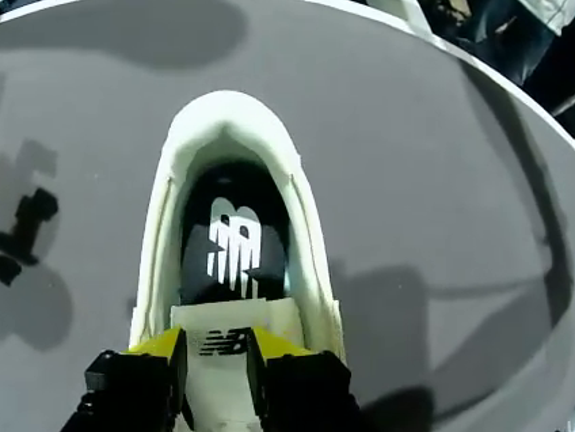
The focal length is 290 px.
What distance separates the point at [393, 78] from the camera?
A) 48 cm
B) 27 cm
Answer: B
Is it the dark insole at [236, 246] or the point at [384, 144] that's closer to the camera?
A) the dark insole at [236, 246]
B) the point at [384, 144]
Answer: A
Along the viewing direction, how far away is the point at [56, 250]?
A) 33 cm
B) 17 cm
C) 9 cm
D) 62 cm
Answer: B
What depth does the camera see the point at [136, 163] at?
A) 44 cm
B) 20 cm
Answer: B
